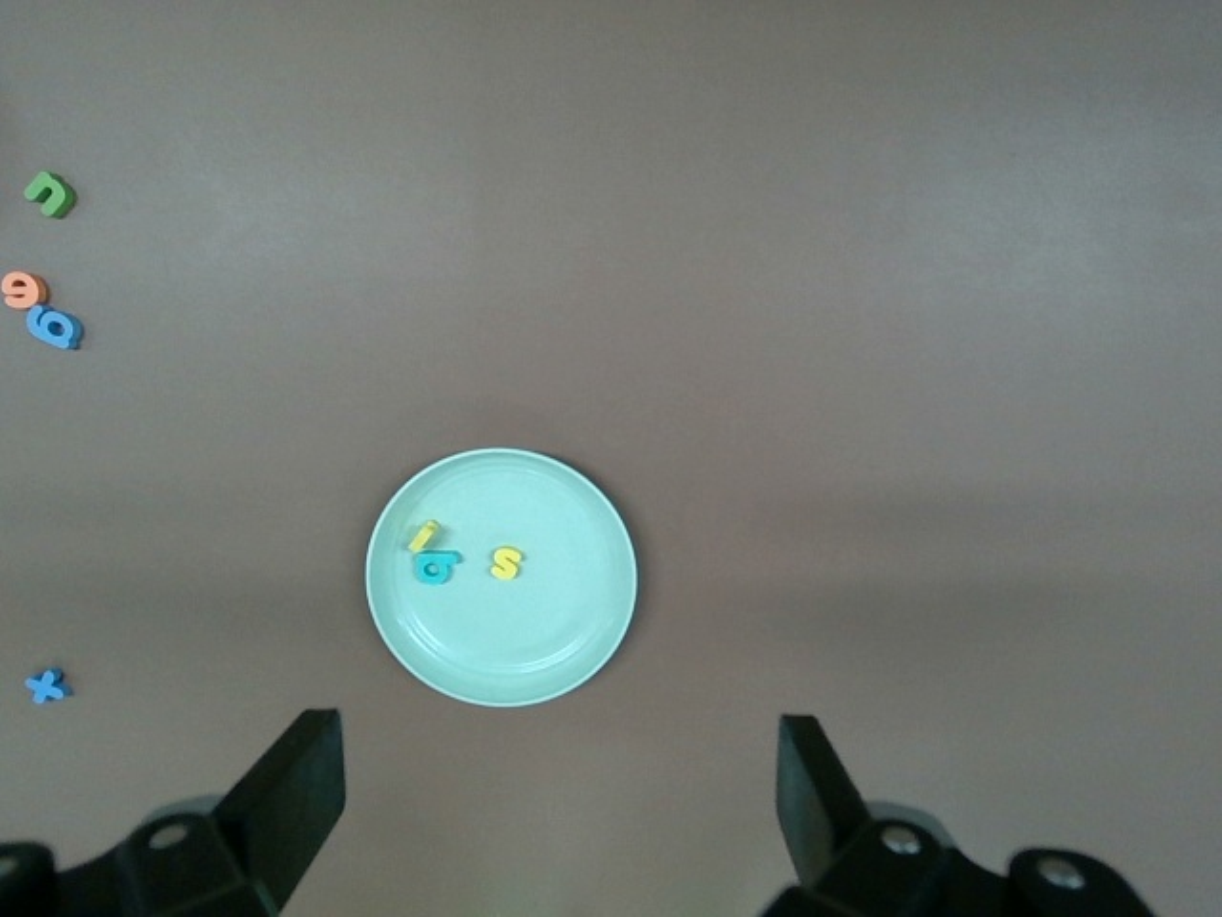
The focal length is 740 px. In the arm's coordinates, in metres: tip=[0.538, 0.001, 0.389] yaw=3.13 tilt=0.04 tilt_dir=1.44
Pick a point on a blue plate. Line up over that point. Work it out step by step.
Blue plate: at (493, 640)
Spot straight below the gripper: (598, 461)
Error right in the picture ≈ -0.083 m
Error up in the picture ≈ -0.139 m
Picture right, in the arm's axes = (cos(yaw), sin(yaw)) = (cos(3.13), sin(3.13)) = (-1.000, 0.012)
Picture up, in the arm's axes = (-sin(yaw), cos(yaw)) = (-0.012, -1.000)
Move = error right * picture right + error up * picture up = -0.083 * (-1.000, 0.012) + (-0.139) * (-0.012, -1.000) = (0.085, 0.138) m
Target = tip + move = (0.538, 0.001) + (0.085, 0.138) = (0.623, 0.139) m
Distance to move = sqrt(0.085^2 + 0.138^2) = 0.162 m
Already lined up (within 0.02 m)? 0.162 >= 0.02, so no
